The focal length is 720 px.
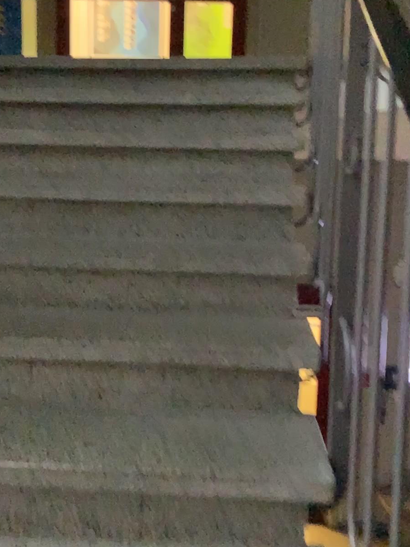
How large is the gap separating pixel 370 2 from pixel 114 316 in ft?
3.07

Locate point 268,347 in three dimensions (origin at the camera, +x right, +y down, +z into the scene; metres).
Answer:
(0.14, 0.16, 1.60)

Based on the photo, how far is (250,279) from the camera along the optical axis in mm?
1946

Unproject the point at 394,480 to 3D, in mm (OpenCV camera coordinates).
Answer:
(250, 274, 965)

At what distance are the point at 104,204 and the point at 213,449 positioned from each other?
3.55 feet

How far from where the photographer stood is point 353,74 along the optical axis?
138 cm

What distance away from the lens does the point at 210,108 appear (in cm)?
265

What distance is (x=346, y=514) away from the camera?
124 cm

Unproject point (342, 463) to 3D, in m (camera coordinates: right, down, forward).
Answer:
(0.26, 0.36, 1.38)

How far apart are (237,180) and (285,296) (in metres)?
0.62

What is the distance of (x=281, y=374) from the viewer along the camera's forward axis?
1.60m

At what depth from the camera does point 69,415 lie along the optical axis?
5.25 ft

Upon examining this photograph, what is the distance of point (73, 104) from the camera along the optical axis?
2.73 m

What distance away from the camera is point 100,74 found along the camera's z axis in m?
2.74

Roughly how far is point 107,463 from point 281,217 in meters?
1.10

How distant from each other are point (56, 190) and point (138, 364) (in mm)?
898

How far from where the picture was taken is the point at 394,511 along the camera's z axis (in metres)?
0.97
